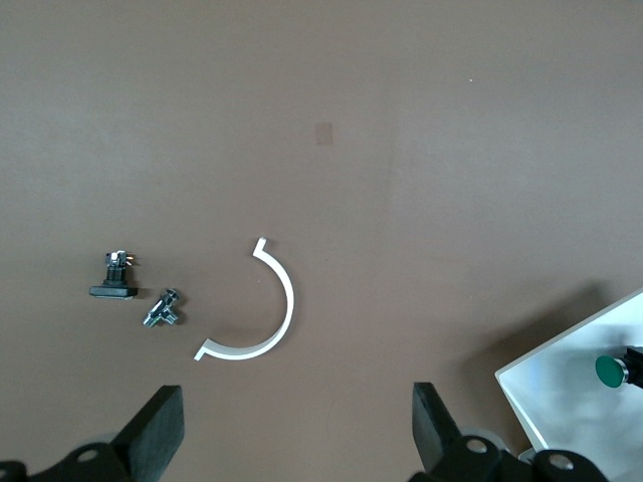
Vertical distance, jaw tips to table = 15.5 in
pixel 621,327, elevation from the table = 3.0 in
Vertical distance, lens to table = 21.6 in
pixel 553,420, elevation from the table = 2.3 in
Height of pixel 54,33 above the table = 0.0 in
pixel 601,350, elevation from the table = 2.7 in
